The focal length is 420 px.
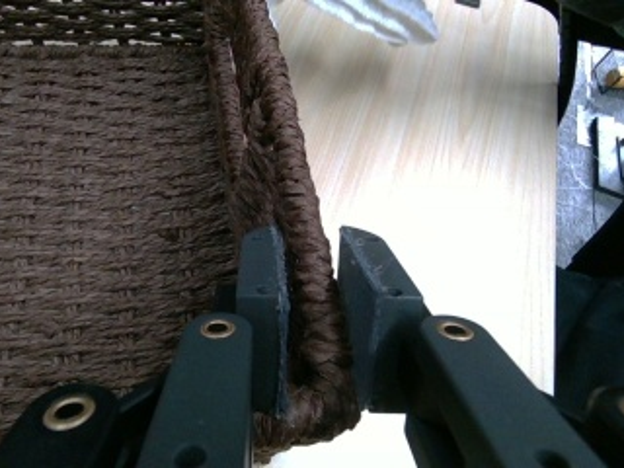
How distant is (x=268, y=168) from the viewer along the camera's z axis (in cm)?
15.1

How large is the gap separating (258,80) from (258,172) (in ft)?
0.125

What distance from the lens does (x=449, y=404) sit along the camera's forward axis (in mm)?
62

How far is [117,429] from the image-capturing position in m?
0.056

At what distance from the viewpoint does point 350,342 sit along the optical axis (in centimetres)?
9.2

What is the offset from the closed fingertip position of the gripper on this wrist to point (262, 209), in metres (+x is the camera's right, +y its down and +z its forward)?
(-0.019, -0.017, 0.051)

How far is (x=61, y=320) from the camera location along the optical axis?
0.603ft

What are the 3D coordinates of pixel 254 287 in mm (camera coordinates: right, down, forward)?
(-11, 10, 81)

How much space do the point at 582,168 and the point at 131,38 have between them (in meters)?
1.376

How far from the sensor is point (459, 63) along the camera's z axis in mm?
342

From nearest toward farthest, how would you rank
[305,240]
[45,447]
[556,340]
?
1. [45,447]
2. [305,240]
3. [556,340]

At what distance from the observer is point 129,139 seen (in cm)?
23.8

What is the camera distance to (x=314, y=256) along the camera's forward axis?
10.9 cm

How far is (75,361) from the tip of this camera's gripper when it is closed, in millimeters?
130

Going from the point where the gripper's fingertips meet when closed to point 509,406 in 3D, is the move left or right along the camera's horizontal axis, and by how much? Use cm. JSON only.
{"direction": "right", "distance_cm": 2.7}

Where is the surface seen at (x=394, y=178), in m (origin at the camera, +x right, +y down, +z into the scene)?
(0.051, -0.035, 0.271)

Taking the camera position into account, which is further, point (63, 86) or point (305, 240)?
point (63, 86)

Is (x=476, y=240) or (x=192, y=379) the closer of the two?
(x=192, y=379)

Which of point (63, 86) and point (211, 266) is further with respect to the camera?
point (63, 86)

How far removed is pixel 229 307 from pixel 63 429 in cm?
4.0

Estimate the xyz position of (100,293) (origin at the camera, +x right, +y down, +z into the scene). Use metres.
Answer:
(-0.101, 0.028, 0.194)

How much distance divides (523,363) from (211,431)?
0.719ft

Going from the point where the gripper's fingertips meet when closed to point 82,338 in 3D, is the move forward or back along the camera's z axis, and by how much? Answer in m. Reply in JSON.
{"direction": "forward", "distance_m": 0.068}

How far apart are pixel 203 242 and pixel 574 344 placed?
0.910 ft

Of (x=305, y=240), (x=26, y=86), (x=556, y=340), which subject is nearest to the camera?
(x=305, y=240)

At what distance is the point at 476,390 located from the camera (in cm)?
6.0

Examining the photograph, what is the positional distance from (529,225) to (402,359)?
8.95 inches
